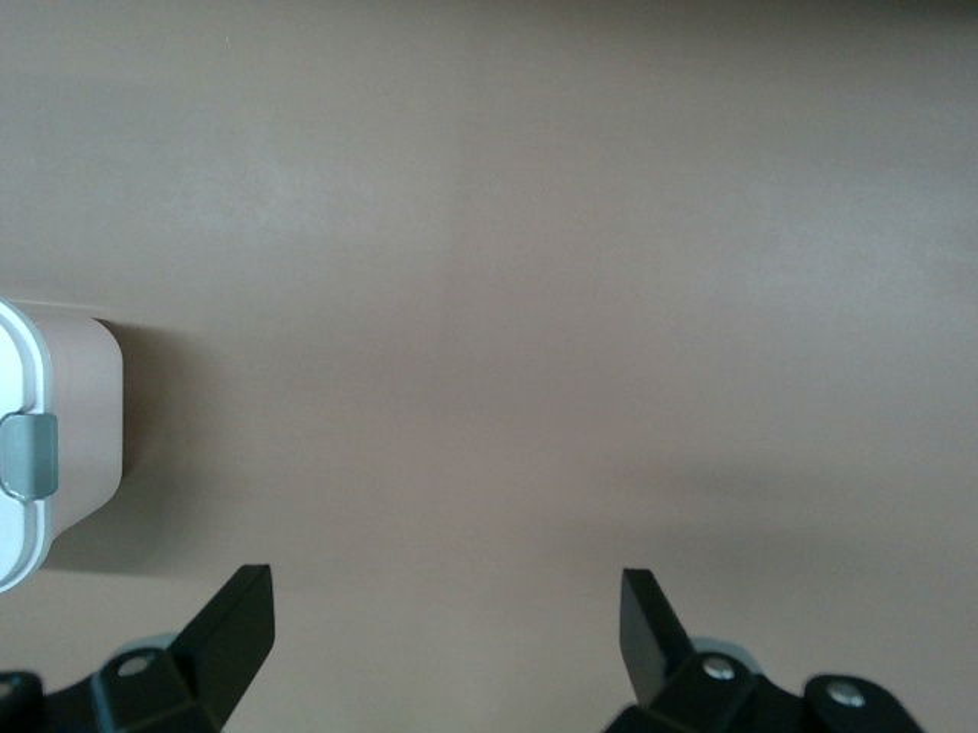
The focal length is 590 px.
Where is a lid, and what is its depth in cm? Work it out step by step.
Position in the image: (28, 426)
Edges: (29, 321), (29, 574)
Size in the image = 574 − 321 = 253 px
Actual size ≈ 19.6 cm
Depth = focal length × actual size / size in the image = 590 × 19.6 / 253 = 45.7 cm
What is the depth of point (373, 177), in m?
0.56
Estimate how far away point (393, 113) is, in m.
0.55
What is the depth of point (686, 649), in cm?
11.4
